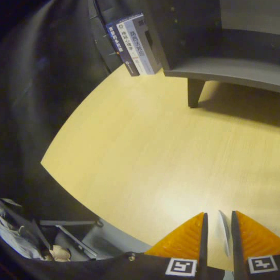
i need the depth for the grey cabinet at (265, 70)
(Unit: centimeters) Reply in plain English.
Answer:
The z-distance from the camera to the grey cabinet at (265, 70) is 18.4 centimeters.
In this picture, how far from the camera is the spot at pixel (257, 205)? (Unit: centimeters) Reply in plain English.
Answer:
The distance between the lens and the spot at pixel (257, 205) is 18.7 centimeters.
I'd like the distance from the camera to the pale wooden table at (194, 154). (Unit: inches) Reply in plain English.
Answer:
The range from the camera to the pale wooden table at (194, 154) is 11.5 inches.
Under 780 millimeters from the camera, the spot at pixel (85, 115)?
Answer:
Yep
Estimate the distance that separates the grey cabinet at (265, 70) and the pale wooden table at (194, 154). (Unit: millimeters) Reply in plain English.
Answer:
Measured point to point, the grey cabinet at (265, 70) and the pale wooden table at (194, 154) are 210 millimeters apart.
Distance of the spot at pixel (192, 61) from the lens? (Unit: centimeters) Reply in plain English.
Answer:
The spot at pixel (192, 61) appears at a camera distance of 26.7 centimeters.
